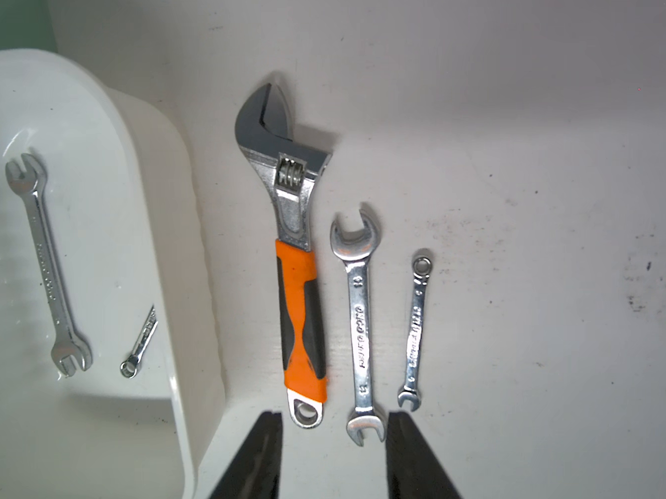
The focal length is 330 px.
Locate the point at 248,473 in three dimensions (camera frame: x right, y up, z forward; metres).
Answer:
(-0.018, -0.044, 0.072)

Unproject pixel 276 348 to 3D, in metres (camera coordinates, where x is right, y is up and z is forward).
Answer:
(-0.039, -0.062, 0.228)

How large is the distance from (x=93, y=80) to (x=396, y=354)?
0.688 feet

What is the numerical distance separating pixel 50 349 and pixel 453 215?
0.30 m

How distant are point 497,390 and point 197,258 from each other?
201mm

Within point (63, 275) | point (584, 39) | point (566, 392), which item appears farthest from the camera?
point (63, 275)

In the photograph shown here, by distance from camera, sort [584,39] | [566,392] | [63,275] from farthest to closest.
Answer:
[63,275]
[566,392]
[584,39]

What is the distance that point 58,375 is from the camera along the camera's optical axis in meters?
0.26

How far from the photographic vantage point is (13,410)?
243 millimetres

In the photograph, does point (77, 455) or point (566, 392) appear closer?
point (566, 392)

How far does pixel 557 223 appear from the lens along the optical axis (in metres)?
0.19

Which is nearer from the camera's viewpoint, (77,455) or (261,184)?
(261,184)

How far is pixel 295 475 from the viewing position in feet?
0.82

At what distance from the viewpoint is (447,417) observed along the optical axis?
0.22 meters

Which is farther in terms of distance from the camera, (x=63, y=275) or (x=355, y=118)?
(x=63, y=275)

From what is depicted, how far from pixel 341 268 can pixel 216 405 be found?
0.386 ft

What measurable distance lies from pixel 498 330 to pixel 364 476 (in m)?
0.14

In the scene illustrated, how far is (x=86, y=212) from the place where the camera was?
22.1cm

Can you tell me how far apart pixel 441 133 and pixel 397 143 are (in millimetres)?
24

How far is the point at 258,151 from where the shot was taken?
0.19 metres

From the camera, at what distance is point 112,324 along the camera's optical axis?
23.9cm

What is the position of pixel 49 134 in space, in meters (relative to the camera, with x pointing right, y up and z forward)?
(-0.184, 0.069, 0.210)

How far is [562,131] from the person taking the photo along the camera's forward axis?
0.18 metres
